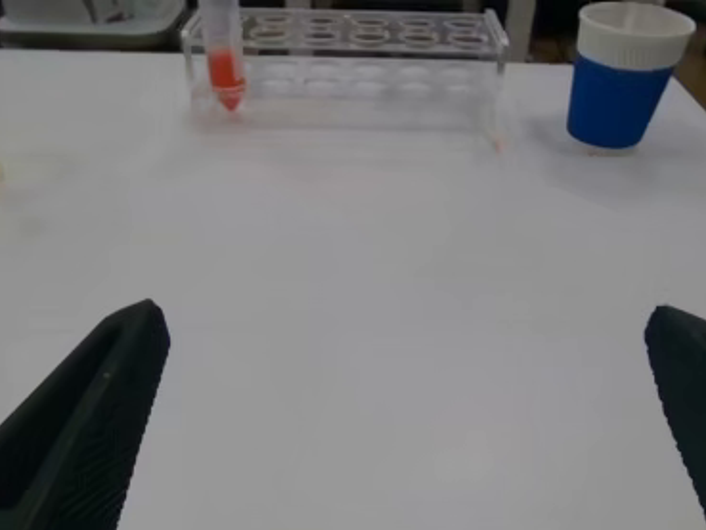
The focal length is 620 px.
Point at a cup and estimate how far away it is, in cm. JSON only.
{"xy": [636, 35], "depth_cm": 41.6}
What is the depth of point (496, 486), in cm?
26.8
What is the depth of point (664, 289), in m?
0.366
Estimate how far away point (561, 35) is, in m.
2.923
